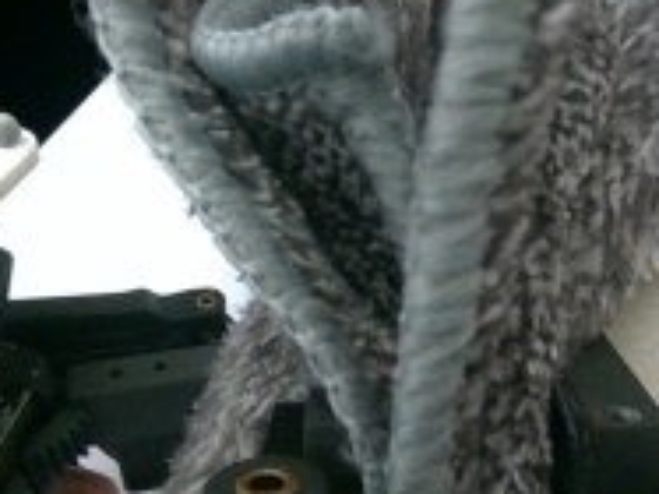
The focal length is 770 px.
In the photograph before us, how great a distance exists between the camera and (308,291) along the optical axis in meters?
0.078

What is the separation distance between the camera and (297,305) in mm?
77

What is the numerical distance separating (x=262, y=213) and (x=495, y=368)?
2.8 cm

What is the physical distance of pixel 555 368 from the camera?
0.078 m

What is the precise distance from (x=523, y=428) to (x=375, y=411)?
0.015 metres

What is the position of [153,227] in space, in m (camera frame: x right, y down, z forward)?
(-0.076, -0.008, 0.342)

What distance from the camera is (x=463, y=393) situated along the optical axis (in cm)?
7.0

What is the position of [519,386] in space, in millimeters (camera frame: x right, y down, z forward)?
(19, 14, 75)

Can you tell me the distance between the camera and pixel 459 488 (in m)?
0.071

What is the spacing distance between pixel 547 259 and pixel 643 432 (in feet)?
0.064

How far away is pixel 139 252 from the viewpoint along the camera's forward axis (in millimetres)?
338

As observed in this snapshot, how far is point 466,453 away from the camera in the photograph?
0.071 meters

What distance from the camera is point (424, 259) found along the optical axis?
68 mm

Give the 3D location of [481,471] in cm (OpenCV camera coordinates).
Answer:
(1.5, 2.2, 7.3)

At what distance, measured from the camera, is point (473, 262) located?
0.223 feet
